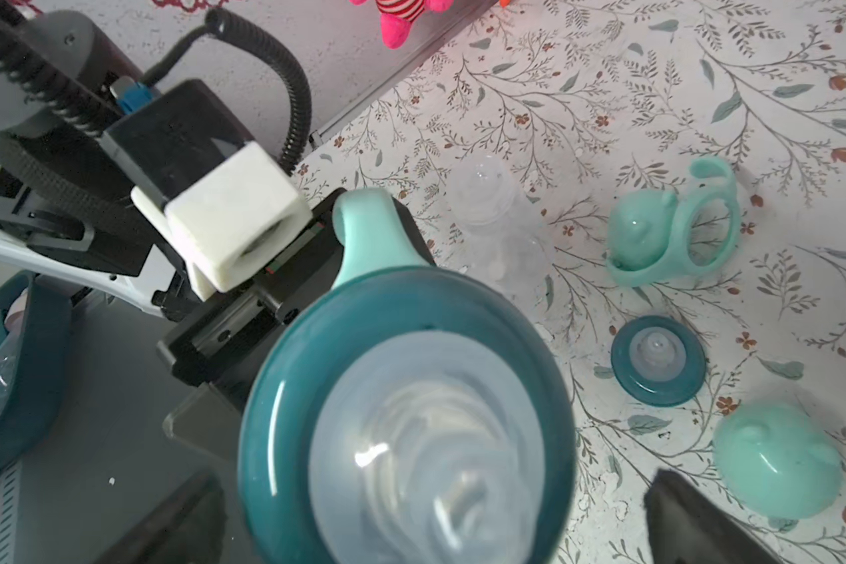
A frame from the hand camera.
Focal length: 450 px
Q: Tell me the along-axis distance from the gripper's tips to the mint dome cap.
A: Still 129mm.
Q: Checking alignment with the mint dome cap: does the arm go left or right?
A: The mint dome cap? right.
